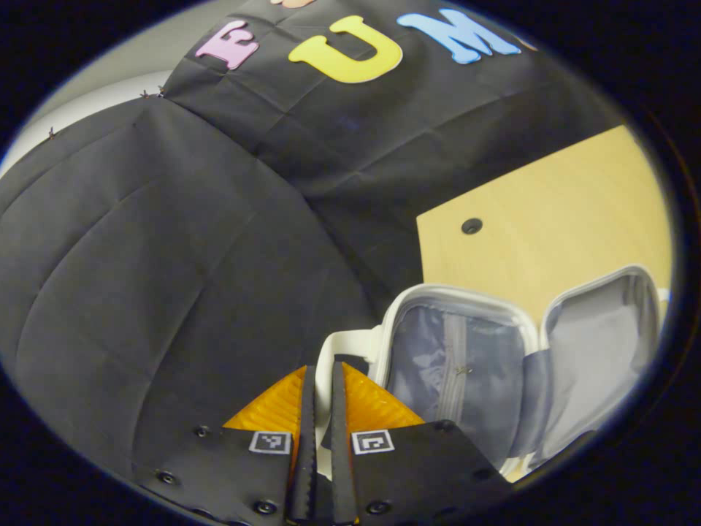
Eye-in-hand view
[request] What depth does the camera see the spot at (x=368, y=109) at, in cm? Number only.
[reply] 68.9
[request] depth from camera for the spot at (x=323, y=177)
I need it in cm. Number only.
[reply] 95.2
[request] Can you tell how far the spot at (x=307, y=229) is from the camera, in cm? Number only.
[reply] 99.4
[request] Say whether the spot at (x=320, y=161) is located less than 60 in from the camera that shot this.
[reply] yes
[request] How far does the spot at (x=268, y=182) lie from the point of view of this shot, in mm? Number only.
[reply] 940
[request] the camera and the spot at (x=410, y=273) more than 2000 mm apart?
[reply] no
